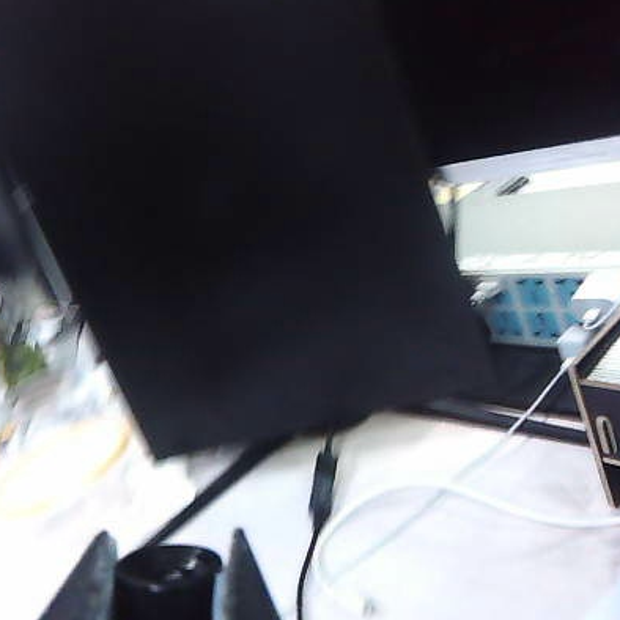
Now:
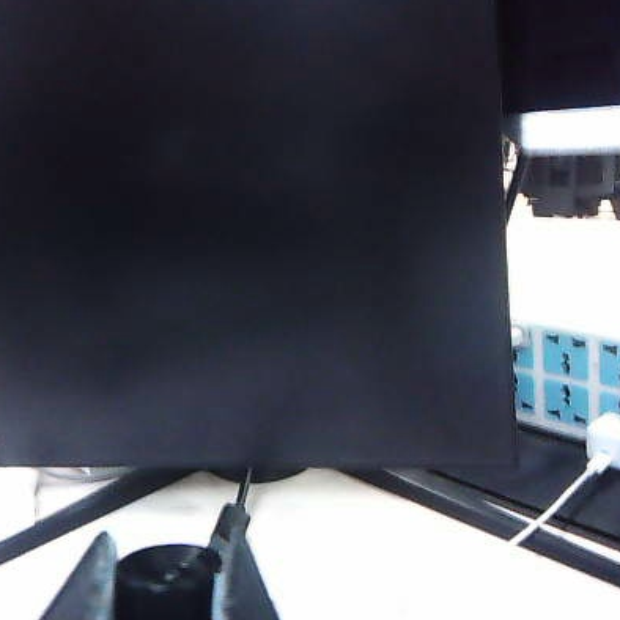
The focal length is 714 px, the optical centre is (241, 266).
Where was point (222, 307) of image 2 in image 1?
[283, 327]
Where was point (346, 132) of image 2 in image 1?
[332, 203]
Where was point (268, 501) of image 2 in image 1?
[349, 443]
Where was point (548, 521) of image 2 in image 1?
[533, 413]
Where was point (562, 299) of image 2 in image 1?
[525, 250]
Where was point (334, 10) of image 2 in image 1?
[304, 133]
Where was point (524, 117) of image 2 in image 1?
[441, 167]
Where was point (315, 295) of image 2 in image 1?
[341, 305]
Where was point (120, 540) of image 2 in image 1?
[257, 491]
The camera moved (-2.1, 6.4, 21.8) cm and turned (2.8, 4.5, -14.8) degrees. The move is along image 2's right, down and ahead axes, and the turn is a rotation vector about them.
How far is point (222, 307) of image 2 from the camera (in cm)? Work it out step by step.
Match in image 1: (283, 327)
Lens distortion: small
Corrected for the turn = (283, 327) rotated by (-2.8, -4.5, 14.8) degrees = (206, 363)
Disparity in y = 363 - 307 = 56 px
Pixels from centre = 363 - 266 = 97 px
Depth = (focal length · move down - pixels from centre · move ahead) / disparity = (714 · 6.4 - 97 · 21.8) / 56 = (4569.6 - 2114.6) / 56 = 2455 / 56 = 43.8 cm
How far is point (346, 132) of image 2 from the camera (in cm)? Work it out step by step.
Match in image 1: (332, 203)
Lens distortion: small
Corrected for the turn = (332, 203) rotated by (-2.8, -4.5, 14.8) degrees = (284, 256)
Disparity in y = 256 - 132 = 124 px
Pixels from centre = 256 - 266 = -10 px
Depth = (focal length · move down - pixels from centre · move ahead) / disparity = (714 · 6.4 - (-10) · 21.8) / 124 = (4569.6 - (-218)) / 124 = 4787.6 / 124 = 38.6 cm
